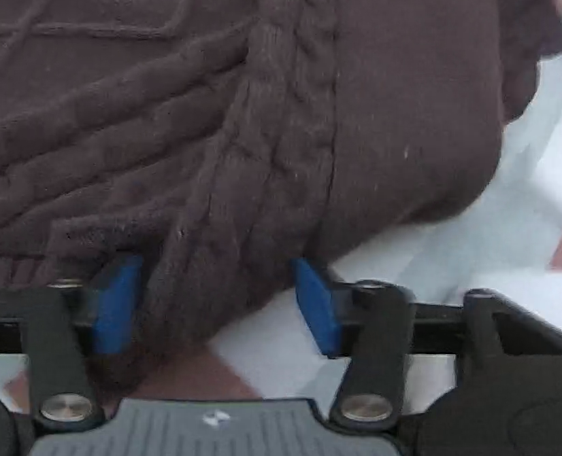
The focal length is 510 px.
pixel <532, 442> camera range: 2.3 inches
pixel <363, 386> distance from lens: 2.9 inches
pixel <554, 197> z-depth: 11.2 inches
